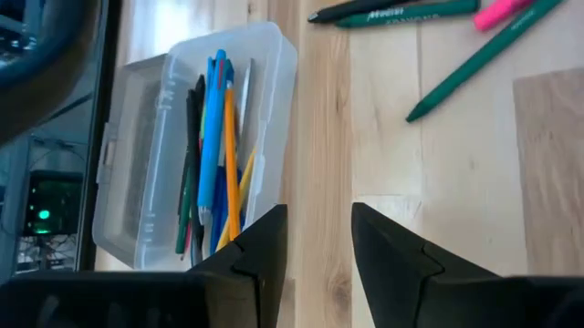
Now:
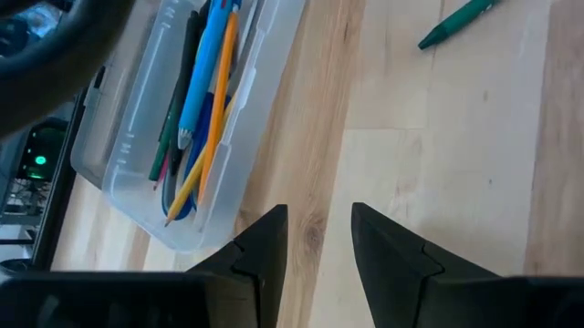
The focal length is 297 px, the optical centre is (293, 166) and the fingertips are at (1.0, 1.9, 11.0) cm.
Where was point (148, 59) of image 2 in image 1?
[156, 143]
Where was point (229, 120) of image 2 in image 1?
[249, 205]
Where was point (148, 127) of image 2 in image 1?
[166, 204]
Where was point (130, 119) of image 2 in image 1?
[149, 200]
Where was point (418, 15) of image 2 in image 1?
[400, 90]
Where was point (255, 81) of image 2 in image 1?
[266, 167]
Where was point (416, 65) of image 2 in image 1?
[406, 136]
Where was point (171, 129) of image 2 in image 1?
[189, 203]
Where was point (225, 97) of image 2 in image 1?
[237, 170]
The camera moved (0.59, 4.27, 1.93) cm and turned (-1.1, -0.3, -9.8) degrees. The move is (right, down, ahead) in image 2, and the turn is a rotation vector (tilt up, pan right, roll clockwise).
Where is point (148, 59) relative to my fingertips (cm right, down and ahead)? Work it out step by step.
Match in image 1: (156, 143)
Lens distortion: small
Without the rotation = (156, 143) rotated by (1.1, 0.3, 9.8) degrees = (164, 114)
Parallax in y = 114 - 59 = 55 px
Pixels from centre = 114 - 166 = -52 px
Depth = (focal length * move down - pixels from centre * move ahead) / parallax = (297 * 4.27 - (-52) * 1.93) / 55 = (1268.19 - (-100.36)) / 55 = 1368.55 / 55 = 24.9 cm
Right of the camera ~ -12.4 cm
Down from the camera ~ -9.1 cm
From the fingertips = (right, down, depth) - fingertips = (-12.4, -9.1, 24.9) - (1.0, 1.9, 11.0) = (-13.4, -11.0, 13.9) cm
Would closing now pinch that exact spot? no
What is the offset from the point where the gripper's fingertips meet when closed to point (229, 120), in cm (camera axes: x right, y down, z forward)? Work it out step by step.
Match in image 1: (249, 205)
Lens distortion: small
Without the rotation = (249, 205) rotated by (1.1, 0.3, 9.8) degrees = (245, 191)
Parallax in y = 191 - 120 = 71 px
Pixels from centre = 191 - 166 = 25 px
Depth = (focal length * move down - pixels from centre * move ahead) / parallax = (297 * 4.27 - 25 * 1.93) / 71 = (1268.19 - 48.25) / 71 = 1219.94 / 71 = 17.2 cm
Right of the camera = (x - centre x) * depth / focal length = (229 - 293) * 17.2 / 297 = -3.7 cm
Down from the camera = (y - centre y) * depth / focal length = (120 - 166) * 17.2 / 297 = -2.7 cm
From the fingertips = (right, down, depth) - fingertips = (-3.7, -2.7, 17.2) - (1.0, 1.9, 11.0) = (-4.7, -4.6, 6.2) cm
Would closing now pinch that exact spot? no
